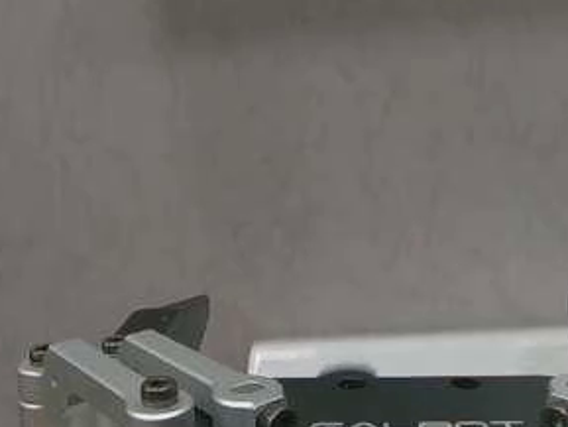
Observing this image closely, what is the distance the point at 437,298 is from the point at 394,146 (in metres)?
0.12

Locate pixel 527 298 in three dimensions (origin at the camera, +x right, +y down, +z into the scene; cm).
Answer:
(19.2, 6.6, 60.0)

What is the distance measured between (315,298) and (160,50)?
0.23 m

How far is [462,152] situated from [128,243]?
27.2cm

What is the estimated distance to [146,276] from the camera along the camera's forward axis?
2.079 feet

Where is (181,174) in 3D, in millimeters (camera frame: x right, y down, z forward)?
(-78, -32, 610)

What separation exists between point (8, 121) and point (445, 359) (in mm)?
386

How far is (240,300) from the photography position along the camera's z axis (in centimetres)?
62.8

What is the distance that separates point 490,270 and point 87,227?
0.32m

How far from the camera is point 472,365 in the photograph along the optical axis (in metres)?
0.59

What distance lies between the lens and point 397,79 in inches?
22.62

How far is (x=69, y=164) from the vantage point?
0.62 metres

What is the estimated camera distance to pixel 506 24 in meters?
0.56

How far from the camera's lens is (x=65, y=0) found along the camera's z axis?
1.941ft

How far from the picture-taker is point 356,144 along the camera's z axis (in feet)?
1.93

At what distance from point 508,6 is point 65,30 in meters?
0.34

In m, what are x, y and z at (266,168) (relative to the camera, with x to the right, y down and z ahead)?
(-0.013, -0.036, 0.601)

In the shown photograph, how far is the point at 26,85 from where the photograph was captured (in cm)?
61.0
